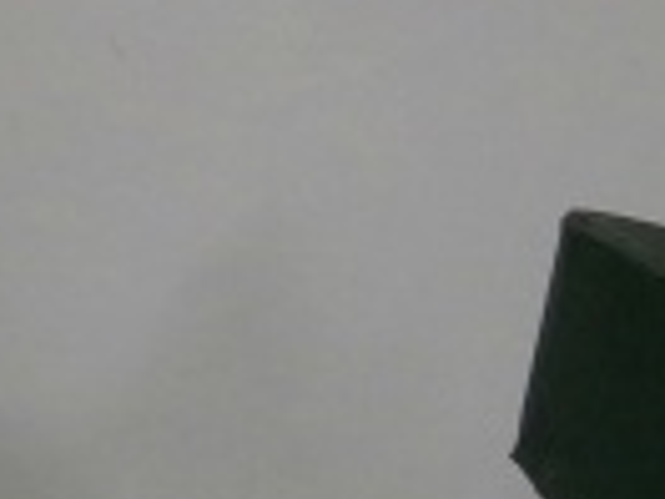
Range to the point at (274, 239)?
A) 12 inches
B) 21 inches
C) 7 inches
Answer: C
Please determine how far apart the point at (591, 7) and the point at (78, 476) are.
A) 8 inches
B) 5 inches
Answer: B
I need the depth offset of the point at (591, 7) relative to the point at (98, 178), please.
A) 2 inches
B) 3 inches
Answer: A
How far is the point at (98, 178) to the point at (113, 476)?
A) 3 inches
B) 2 inches
Answer: B
Distance between the point at (138, 259) and the point at (234, 32) please
A) 3 inches
B) 2 inches
Answer: B
How far does the point at (138, 259) lie from the point of view of this shot?
A) 22 inches
B) 3 inches
C) 6 inches
D) 12 inches
Answer: C
How far off is the point at (78, 476) from whoever took this picture?
A) 9 inches
B) 29 inches
C) 5 inches
D) 17 inches
Answer: C
I'd like the distance from the camera to the point at (234, 32).
A) 4 inches
B) 7 inches
Answer: B
